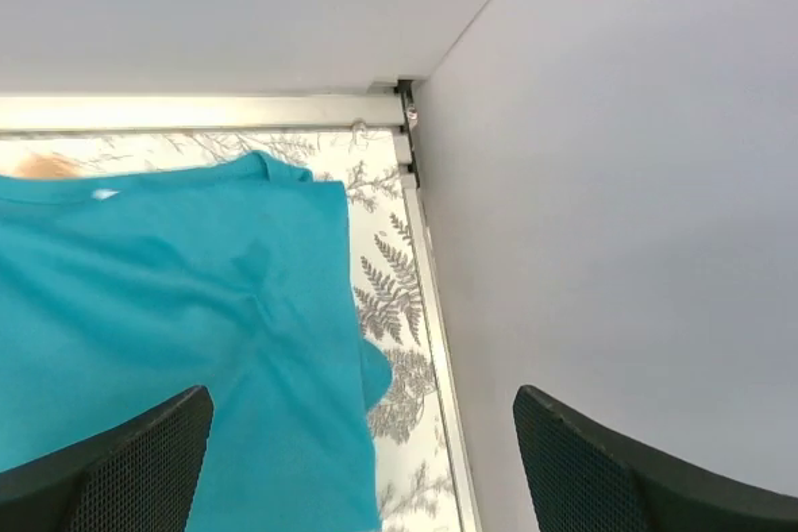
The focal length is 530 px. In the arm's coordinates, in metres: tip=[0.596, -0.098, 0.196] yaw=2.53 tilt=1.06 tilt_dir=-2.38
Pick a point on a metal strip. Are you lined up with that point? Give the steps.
Metal strip: at (444, 389)
Going straight down, the gripper lands at: (274, 404)
Offset right in the image ≈ 0.115 m
Offset up in the image ≈ 0.011 m
Image right, in the arm's axes = (cos(yaw), sin(yaw)) = (cos(2.53), sin(2.53)) = (-0.819, 0.574)
Image up, in the arm's axes = (-sin(yaw), cos(yaw)) = (-0.574, -0.819)
Move = offset right × image right + offset up × image up = 0.115 × (-0.819, 0.574) + 0.011 × (-0.574, -0.819) = (-0.100, 0.057) m
Target = tip + move = (0.596, -0.098) + (-0.100, 0.057) = (0.496, -0.041) m
Length of the move = √((-0.100)² + 0.057²) = 0.115 m
Lined up (within 0.02 m)? 0.115 ≥ 0.02, so no
